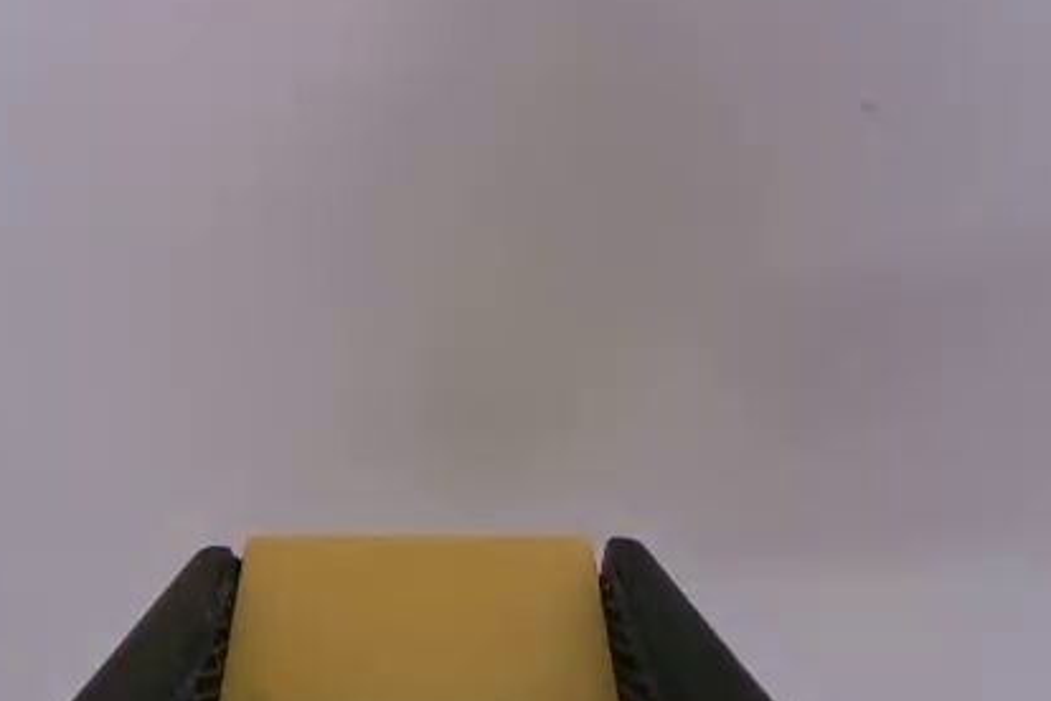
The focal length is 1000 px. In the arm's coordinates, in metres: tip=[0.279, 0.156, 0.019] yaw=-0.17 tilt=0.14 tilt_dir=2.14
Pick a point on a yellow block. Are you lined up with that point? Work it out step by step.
Yellow block: pixel (415, 646)
Where the gripper would land: (424, 603)
Gap right in the image: about 0.000 m
Gap up in the image: about 0.006 m (measured parallel to the ground, though from here the point appears below the landing spot)
Image right, in the arm's axes = (cos(yaw), sin(yaw)) = (cos(-0.17), sin(-0.17)) = (0.986, -0.169)
Image up, in the arm's axes = (-sin(yaw), cos(yaw)) = (0.169, 0.986)
Move = gap right * image right + gap up * image up = 0.000 * (0.986, -0.169) + 0.006 * (0.169, 0.986) = (0.001, 0.006) m
Target = tip + move = (0.279, 0.156) + (0.001, 0.006) = (0.280, 0.162) m
Distance to move = sqrt(0.001^2 + 0.006^2) = 0.006 m
Lined up (within 0.02 m)? 0.006 < 0.02, so yes
